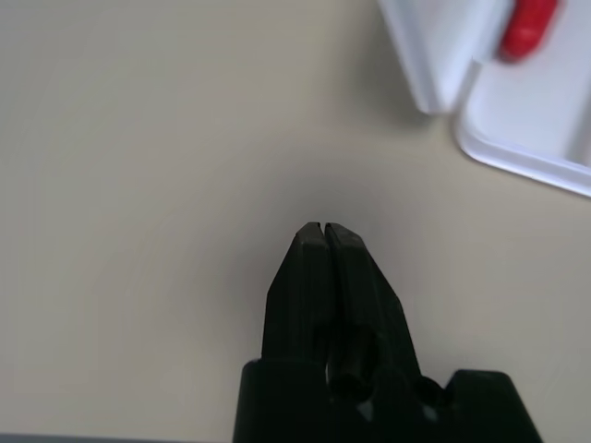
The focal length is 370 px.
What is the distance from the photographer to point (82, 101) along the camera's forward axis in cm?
20.4

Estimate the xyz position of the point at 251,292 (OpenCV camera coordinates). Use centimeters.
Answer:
(-1.8, 2.9, 15.6)

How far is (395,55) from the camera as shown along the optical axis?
0.509 feet

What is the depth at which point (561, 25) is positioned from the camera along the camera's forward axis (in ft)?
0.459

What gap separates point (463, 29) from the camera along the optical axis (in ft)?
0.432

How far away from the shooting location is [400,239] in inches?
5.64

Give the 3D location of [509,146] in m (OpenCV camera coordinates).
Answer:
(0.080, -0.029, 0.135)

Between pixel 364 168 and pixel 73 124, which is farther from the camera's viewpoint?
pixel 73 124

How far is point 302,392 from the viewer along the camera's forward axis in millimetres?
58

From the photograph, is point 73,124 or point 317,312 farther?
point 73,124

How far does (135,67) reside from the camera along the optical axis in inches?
7.79

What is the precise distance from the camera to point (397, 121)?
0.496 ft

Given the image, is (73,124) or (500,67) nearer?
(500,67)

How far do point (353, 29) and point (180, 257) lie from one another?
130 millimetres

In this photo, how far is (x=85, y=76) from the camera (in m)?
0.208

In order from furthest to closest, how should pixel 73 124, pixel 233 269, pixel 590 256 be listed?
pixel 73 124, pixel 233 269, pixel 590 256

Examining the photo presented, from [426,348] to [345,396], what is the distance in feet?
0.274

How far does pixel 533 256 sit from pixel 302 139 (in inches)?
3.96

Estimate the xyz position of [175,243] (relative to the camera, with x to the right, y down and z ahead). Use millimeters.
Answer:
(-55, 9, 170)

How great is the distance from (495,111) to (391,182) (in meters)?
0.047

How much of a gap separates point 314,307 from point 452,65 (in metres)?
0.107

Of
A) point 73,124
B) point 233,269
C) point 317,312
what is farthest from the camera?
point 73,124

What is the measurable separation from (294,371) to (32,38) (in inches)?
10.65
